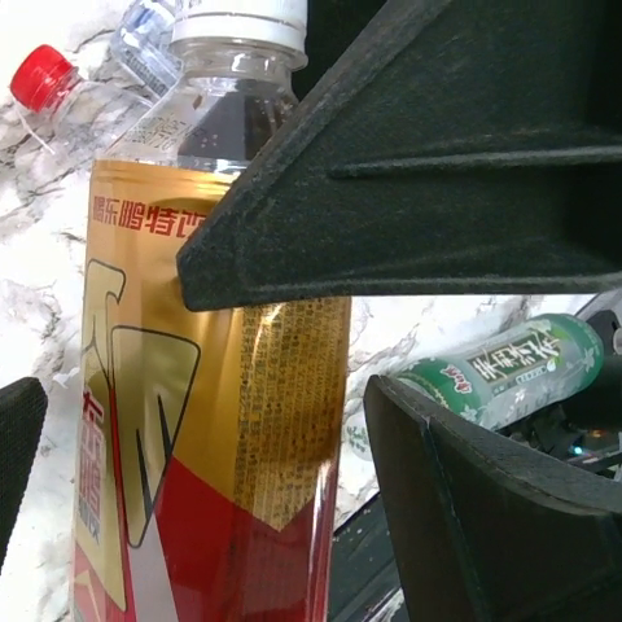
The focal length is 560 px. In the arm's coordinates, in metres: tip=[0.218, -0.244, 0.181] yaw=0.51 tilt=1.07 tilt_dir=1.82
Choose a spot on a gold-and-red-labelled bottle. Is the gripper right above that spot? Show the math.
Gold-and-red-labelled bottle: pixel (207, 452)
Where the gripper would land: (203, 387)
Offset right in the image ≈ -0.012 m
Offset up in the image ≈ -0.013 m
Image right, in the arm's axes = (cos(yaw), sin(yaw)) = (cos(0.51), sin(0.51)) = (0.873, 0.488)
Image up, in the arm's axes = (-sin(yaw), cos(yaw)) = (-0.488, 0.873)
Move = offset right · image right + offset up · image up = -0.012 · (0.873, 0.488) + (-0.013) · (-0.488, 0.873) = (-0.004, -0.017) m
Target = tip + move = (0.218, -0.244) + (-0.004, -0.017) = (0.214, -0.261) m
Length of the move = √((-0.004)² + (-0.017)²) = 0.017 m
Lined up (within 0.02 m)? 0.017 < 0.02, so yes
